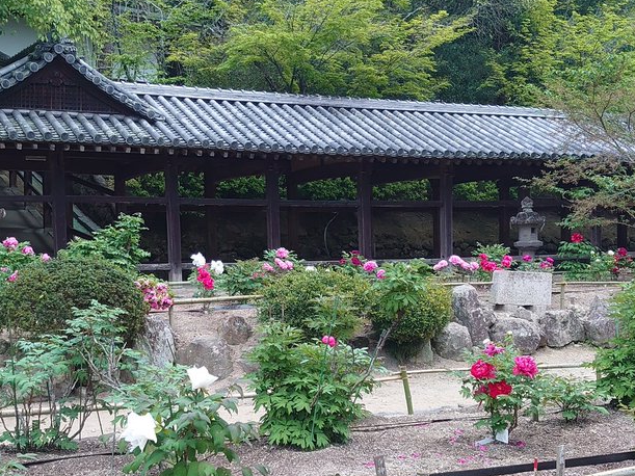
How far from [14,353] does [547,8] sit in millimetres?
19823

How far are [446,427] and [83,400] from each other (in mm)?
2905

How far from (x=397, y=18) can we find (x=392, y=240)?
5.83 m

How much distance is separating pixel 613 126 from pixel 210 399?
13225 millimetres

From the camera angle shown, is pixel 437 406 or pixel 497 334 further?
pixel 497 334

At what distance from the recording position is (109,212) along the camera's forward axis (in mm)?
18662

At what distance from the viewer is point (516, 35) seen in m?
23.6

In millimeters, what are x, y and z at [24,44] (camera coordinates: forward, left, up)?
(18128, 6997, 4612)

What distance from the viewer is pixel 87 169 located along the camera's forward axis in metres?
16.1

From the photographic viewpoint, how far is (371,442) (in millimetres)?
5811

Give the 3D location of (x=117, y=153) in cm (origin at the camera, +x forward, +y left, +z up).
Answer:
(1282, 338, 142)

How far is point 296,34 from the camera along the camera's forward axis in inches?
724

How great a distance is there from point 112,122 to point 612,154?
9485mm

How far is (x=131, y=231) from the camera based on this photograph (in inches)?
404

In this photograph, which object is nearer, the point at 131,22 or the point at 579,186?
the point at 579,186

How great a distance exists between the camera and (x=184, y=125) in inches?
519

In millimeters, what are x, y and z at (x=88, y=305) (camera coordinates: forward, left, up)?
(7578, 2309, -678)

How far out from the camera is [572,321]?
37.8ft

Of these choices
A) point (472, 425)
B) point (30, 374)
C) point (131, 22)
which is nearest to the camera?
point (30, 374)

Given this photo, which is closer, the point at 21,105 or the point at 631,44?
the point at 21,105

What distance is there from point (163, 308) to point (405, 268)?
2.81 meters

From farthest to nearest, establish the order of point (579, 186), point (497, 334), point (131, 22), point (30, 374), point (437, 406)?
point (131, 22), point (579, 186), point (497, 334), point (437, 406), point (30, 374)

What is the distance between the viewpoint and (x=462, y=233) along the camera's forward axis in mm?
21746
